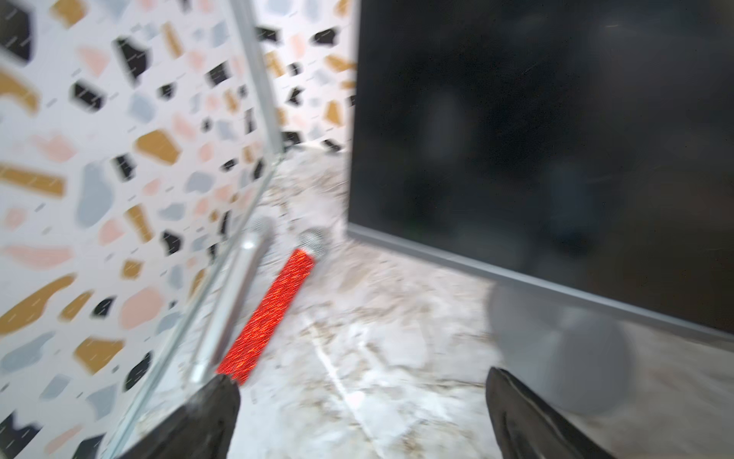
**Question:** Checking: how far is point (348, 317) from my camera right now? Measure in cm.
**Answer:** Around 38.6cm.

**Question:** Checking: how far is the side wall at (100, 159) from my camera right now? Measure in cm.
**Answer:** Around 29.2cm.

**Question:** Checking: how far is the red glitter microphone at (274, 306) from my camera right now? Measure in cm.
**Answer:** Around 35.4cm.

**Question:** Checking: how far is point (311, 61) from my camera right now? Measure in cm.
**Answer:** Around 48.2cm.

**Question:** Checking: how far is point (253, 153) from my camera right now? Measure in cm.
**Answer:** Around 55.3cm.

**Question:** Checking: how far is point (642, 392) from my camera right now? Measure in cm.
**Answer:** Around 34.2cm.

